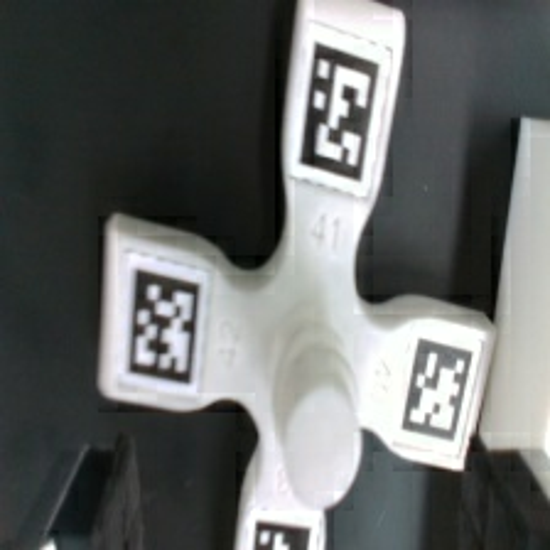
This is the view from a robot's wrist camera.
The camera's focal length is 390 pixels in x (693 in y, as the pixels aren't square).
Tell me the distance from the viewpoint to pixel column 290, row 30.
12.1 centimetres

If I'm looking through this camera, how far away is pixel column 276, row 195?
12.9 centimetres

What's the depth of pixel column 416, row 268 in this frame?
13.9 centimetres

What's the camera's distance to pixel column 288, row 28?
12.1 centimetres

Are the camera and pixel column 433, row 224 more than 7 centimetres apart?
Yes

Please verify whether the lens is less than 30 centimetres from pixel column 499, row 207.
Yes

